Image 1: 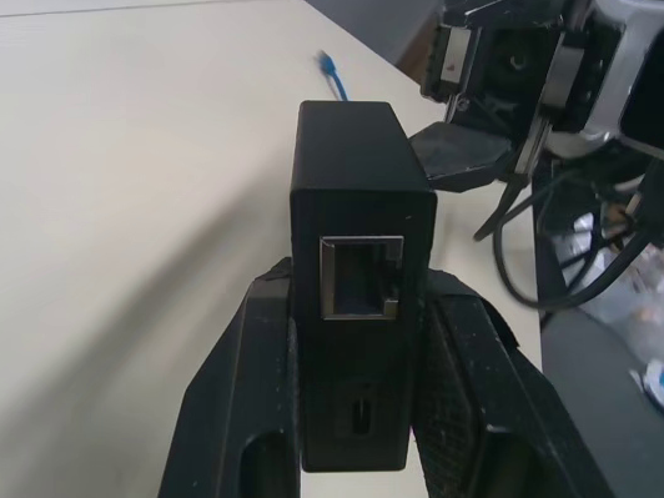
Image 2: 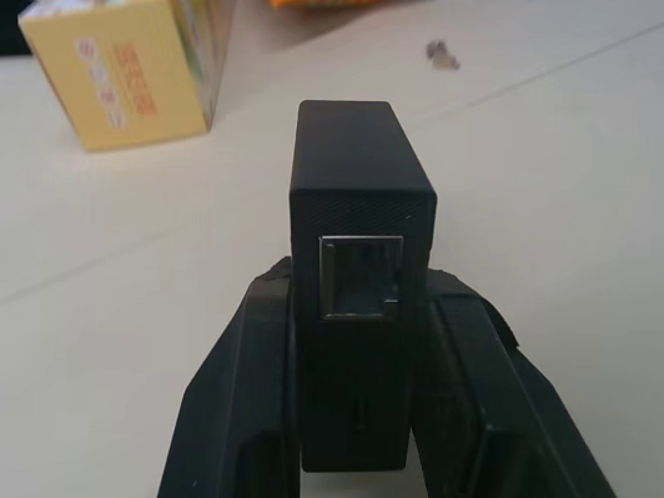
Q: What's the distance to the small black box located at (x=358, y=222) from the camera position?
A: Approx. 6.9 centimetres
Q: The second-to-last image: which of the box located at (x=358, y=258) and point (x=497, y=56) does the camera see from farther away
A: Point (x=497, y=56)
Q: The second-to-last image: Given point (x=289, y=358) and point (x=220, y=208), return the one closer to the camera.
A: Point (x=289, y=358)
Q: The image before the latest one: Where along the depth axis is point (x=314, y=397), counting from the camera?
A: Approx. 7.9 centimetres
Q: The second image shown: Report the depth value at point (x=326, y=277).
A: Approx. 7.1 centimetres
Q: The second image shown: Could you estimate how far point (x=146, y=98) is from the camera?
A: Approx. 21.4 centimetres
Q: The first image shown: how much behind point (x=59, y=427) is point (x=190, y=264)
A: Approx. 7.3 centimetres
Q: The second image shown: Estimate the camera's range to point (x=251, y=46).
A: Approx. 30.1 centimetres
